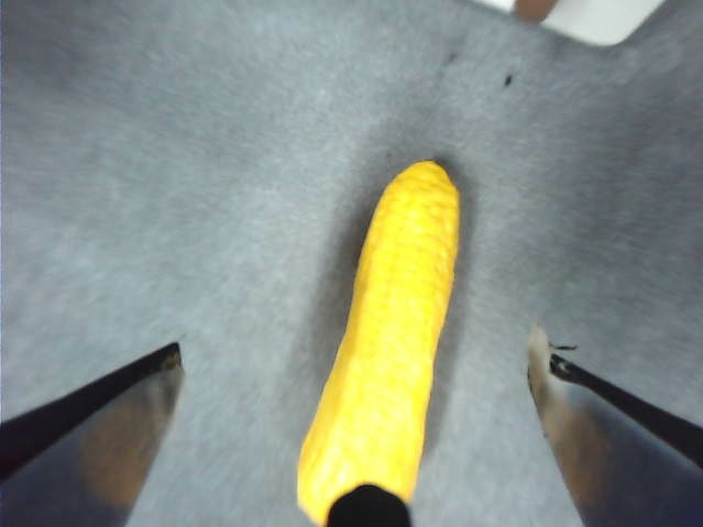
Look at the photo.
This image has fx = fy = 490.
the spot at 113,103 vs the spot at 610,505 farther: the spot at 113,103
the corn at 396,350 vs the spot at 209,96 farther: the spot at 209,96
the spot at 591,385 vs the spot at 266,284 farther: the spot at 266,284
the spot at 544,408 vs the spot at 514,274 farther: the spot at 514,274
